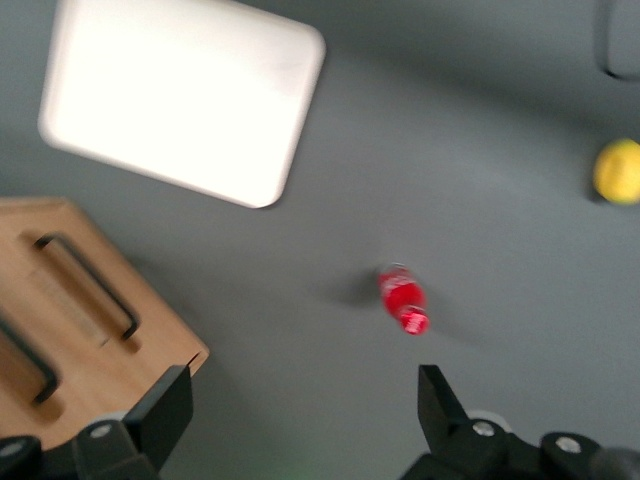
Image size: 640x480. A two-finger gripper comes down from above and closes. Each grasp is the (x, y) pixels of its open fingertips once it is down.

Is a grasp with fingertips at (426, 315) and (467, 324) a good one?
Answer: No

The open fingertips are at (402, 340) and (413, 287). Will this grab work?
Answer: Yes

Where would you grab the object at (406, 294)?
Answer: [[387, 318], [428, 300]]

